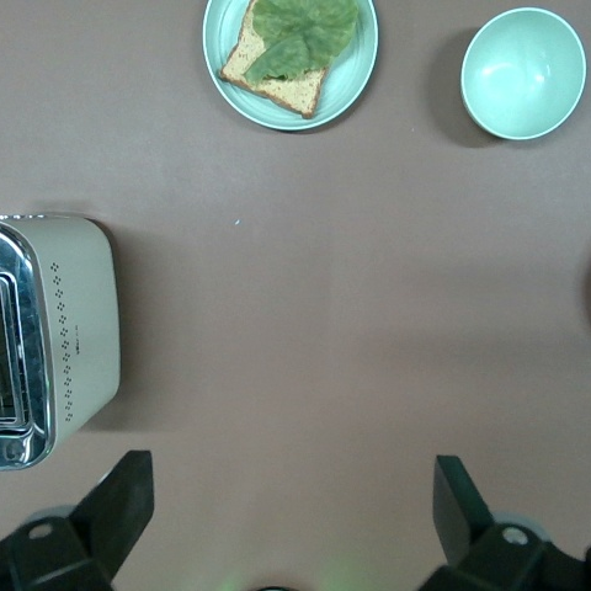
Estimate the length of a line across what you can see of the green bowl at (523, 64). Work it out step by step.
True size ≈ 13.4 cm
Edges: (462, 73), (585, 73)
Size in the image = 585 − 462 = 123 px
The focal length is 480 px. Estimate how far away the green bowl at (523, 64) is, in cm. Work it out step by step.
Depth = focal length × true size / size in the image = 480 × 13.4 / 123 = 52.3 cm
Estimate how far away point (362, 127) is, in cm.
57.4
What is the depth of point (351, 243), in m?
0.599
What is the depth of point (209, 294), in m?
0.614
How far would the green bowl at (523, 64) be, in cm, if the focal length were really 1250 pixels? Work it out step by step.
Depth = focal length × true size / size in the image = 1250 × 13.4 / 123 = 136.2 cm
